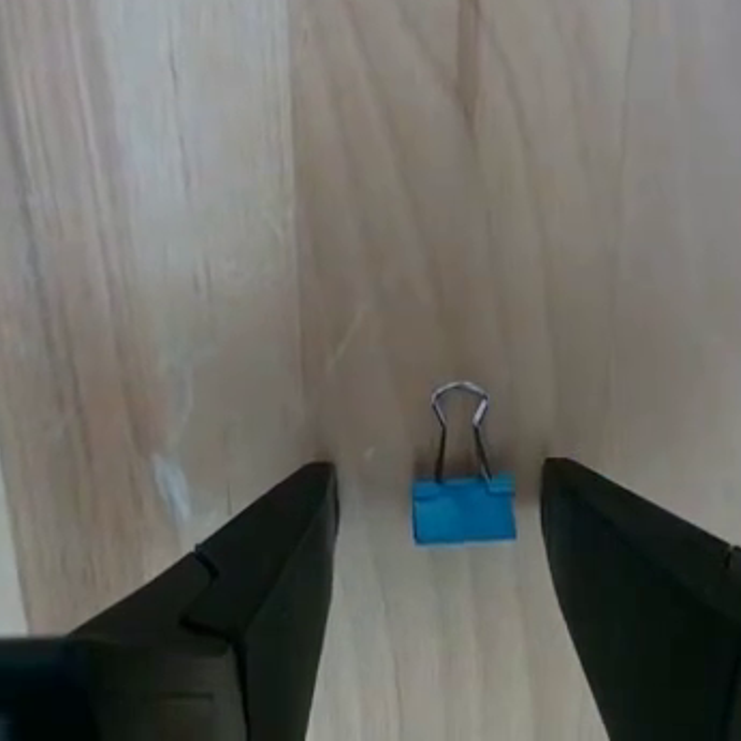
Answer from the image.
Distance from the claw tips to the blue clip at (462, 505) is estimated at 1 centimetre.
